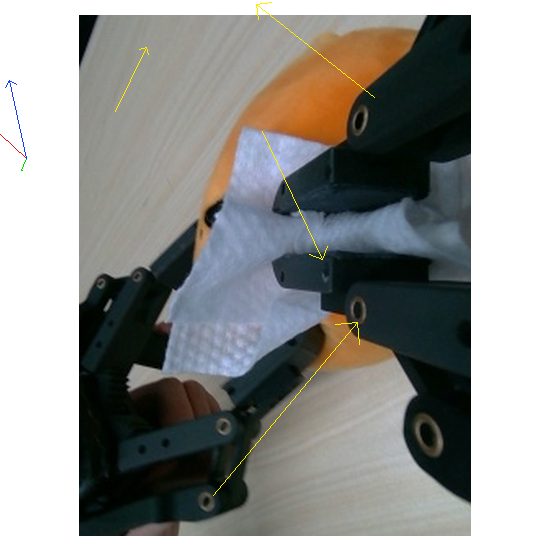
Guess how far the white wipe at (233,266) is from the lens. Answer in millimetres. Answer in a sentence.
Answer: That's 116 mm.
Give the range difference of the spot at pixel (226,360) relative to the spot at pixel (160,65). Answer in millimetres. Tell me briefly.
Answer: Approximately -209 mm.
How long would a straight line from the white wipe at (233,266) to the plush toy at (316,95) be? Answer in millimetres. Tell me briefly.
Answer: Somewhere around 60 mm.
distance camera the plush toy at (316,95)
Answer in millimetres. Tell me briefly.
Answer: 109 mm.
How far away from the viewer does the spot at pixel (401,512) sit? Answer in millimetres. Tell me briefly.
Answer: Estimated at 191 mm.
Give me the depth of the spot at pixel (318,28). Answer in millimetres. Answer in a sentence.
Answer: That's 217 mm.
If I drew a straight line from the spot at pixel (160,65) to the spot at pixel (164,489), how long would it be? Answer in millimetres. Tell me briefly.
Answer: Just about 354 mm.
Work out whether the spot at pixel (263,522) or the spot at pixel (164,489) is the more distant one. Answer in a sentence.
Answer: The spot at pixel (263,522) sits farther back.
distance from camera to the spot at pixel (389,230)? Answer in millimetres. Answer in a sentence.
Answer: I'd estimate 78 mm.
